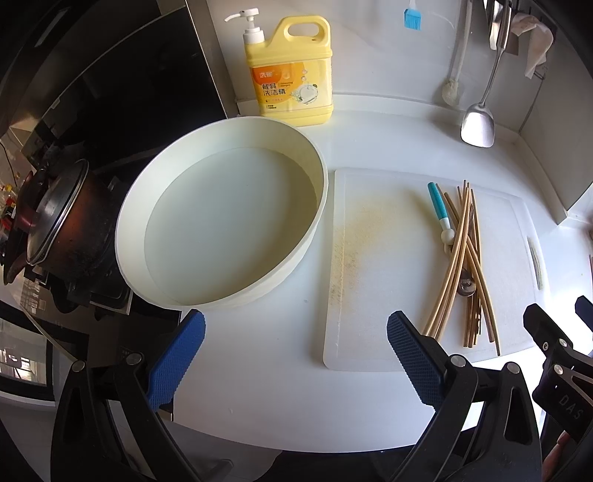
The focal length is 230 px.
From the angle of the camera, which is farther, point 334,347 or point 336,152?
point 336,152

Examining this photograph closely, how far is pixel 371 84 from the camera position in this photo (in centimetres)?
36.0

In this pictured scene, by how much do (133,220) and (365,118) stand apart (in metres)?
0.461

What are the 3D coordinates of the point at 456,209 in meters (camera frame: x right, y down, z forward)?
(0.236, -0.056, 0.271)

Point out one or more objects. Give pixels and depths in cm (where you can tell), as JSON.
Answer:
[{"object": "dark pot", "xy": [55, 222]}, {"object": "empty cream round basin", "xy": [222, 222], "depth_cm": 28.6}, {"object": "board", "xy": [370, 259], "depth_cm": 25.6}]

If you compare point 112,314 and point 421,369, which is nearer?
point 421,369

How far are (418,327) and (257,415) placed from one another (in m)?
0.203

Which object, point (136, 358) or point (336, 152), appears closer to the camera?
point (136, 358)

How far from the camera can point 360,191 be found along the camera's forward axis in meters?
0.301

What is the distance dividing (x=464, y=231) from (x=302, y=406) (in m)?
0.286

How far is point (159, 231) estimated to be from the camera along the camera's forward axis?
11.56 inches

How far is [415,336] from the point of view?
0.081m

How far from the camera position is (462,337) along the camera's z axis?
0.199 m

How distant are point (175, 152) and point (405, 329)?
15.11 inches

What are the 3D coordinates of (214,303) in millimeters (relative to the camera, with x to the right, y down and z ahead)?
(-69, 47, 179)

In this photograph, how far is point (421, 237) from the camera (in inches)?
10.24

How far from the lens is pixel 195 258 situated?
0.877 feet

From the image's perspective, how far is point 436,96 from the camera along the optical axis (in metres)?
0.346
